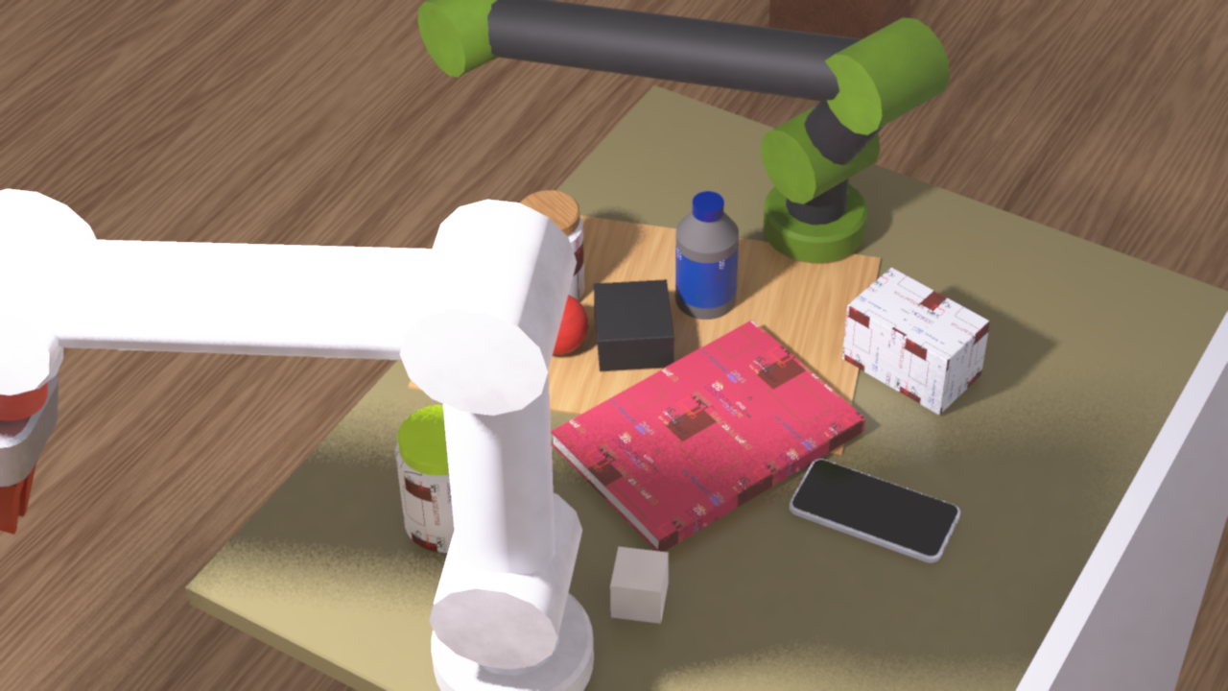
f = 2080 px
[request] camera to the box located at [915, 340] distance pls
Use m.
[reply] 1.90 m
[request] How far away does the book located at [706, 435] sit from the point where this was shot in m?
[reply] 1.89 m
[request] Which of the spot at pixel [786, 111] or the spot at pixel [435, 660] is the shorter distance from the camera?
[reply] the spot at pixel [435, 660]
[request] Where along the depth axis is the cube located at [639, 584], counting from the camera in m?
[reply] 1.74 m
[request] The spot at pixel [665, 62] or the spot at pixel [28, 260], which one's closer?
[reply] the spot at pixel [28, 260]
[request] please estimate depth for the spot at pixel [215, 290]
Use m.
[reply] 1.44 m
